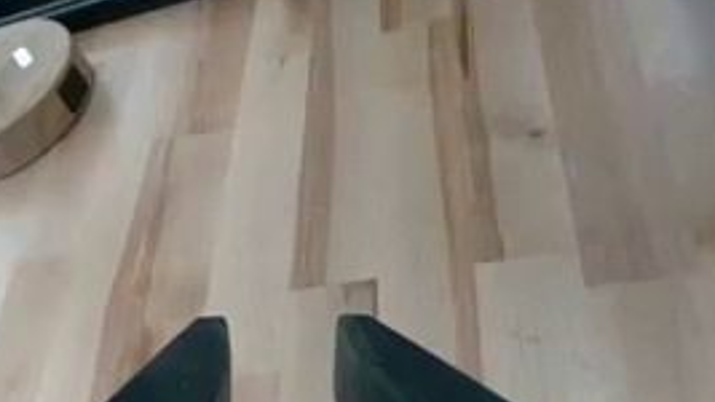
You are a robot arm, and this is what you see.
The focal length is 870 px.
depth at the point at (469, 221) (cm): 42
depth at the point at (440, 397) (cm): 8
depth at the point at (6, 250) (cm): 50
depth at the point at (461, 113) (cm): 47
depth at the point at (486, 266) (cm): 40
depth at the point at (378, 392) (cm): 9
